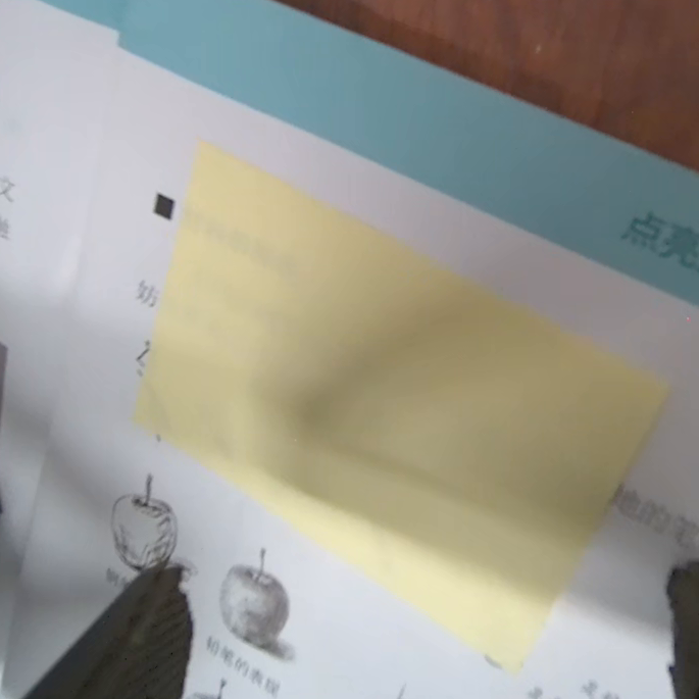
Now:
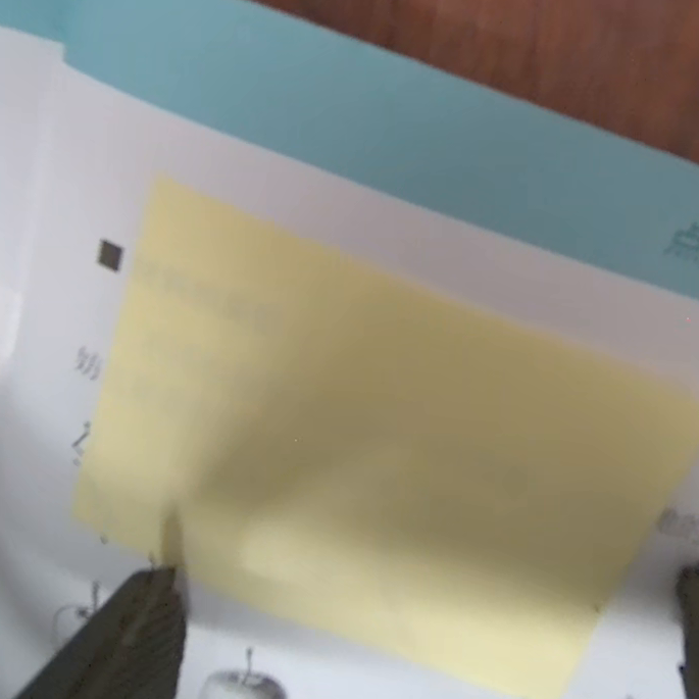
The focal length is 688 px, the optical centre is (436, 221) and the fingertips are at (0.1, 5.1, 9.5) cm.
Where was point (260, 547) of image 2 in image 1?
[276, 464]
